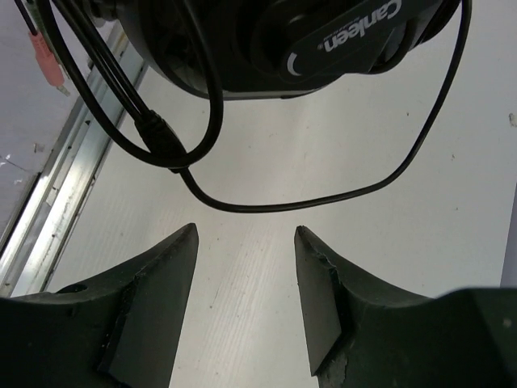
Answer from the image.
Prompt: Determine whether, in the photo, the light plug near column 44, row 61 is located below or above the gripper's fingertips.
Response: Above.

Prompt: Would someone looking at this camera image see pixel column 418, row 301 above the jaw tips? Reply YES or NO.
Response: NO.

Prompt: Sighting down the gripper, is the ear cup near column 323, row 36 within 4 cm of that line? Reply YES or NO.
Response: NO.

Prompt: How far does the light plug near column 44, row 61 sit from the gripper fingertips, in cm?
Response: 26.8

